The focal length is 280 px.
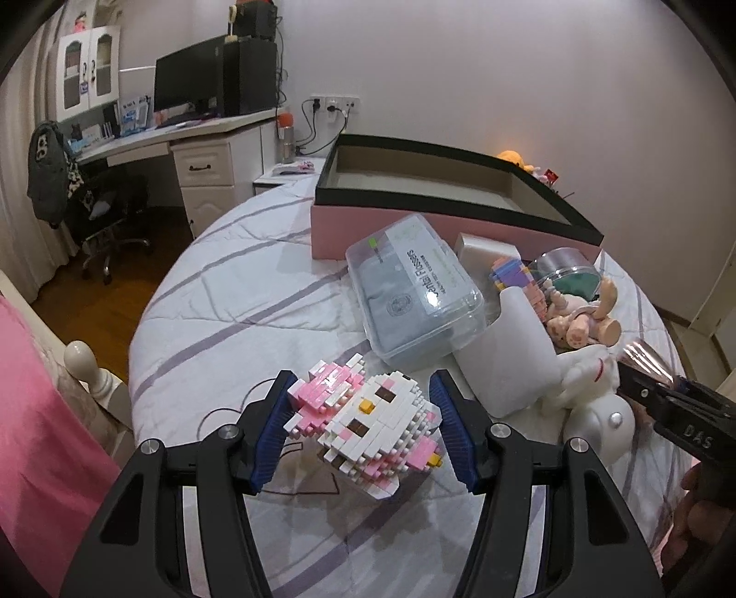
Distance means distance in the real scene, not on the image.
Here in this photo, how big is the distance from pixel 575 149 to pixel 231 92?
5.428 feet

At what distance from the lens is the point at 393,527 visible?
8.8cm

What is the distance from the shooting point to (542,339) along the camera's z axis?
4.53 inches

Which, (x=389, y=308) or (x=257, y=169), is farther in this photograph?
(x=257, y=169)

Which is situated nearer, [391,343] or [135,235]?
[391,343]

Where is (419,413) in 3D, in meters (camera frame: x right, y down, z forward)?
(0.020, 0.038, 0.090)

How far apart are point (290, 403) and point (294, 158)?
4.687 ft

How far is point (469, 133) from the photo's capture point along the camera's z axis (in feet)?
3.639

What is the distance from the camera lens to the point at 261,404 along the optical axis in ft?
0.286

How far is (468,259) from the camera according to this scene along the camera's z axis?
0.637 feet

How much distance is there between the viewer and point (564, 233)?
7.89 inches

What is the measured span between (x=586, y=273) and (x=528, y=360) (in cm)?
12.1

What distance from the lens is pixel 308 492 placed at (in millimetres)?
97

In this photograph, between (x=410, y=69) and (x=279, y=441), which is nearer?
(x=279, y=441)

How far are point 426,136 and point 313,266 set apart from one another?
1.281 m

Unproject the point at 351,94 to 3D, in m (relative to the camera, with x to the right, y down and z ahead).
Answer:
(-0.046, -0.993, 1.084)

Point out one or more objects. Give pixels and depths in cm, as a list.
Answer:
- brick-built cat (368, 428): 8.5 cm
- striped bedspread (239, 294): 17.9 cm
- pink box (376, 214): 19.6 cm

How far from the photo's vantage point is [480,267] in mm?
196
